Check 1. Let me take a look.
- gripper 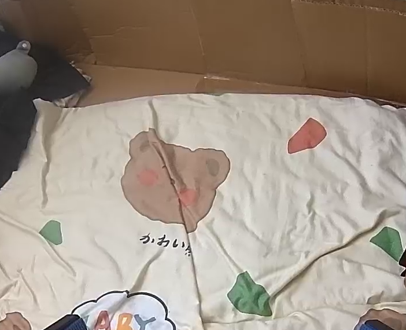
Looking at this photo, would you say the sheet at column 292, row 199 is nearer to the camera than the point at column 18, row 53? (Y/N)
Y
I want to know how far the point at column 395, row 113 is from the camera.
approximately 67.7 centimetres
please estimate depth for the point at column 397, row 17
approximately 56.8 centimetres
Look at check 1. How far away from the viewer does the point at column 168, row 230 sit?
approximately 65.5 centimetres
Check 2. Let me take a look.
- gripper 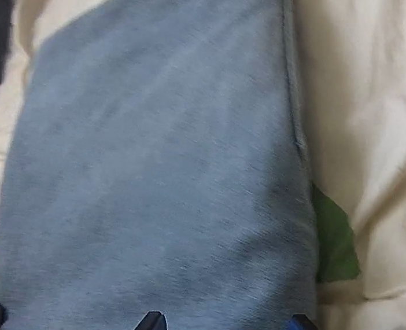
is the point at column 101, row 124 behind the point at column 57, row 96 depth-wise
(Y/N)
N
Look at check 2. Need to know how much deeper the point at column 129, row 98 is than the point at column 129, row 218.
approximately 4.4 centimetres
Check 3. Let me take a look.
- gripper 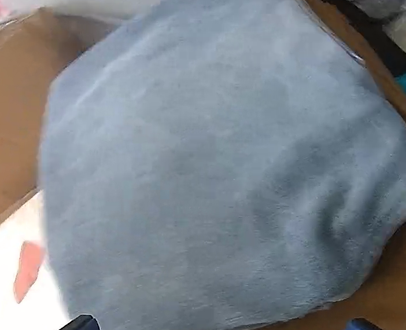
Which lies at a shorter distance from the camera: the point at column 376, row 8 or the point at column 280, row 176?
the point at column 280, row 176
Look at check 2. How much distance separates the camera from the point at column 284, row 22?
approximately 23.6 centimetres
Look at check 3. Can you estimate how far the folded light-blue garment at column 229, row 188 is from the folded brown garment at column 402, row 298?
approximately 12.4 centimetres
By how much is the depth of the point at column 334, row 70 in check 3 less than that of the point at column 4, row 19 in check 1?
68.4 centimetres
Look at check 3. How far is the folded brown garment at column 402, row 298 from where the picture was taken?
approximately 23.0 centimetres
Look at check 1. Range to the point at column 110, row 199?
approximately 71.9 centimetres
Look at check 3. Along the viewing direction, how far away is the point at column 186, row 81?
approximately 31.1 centimetres
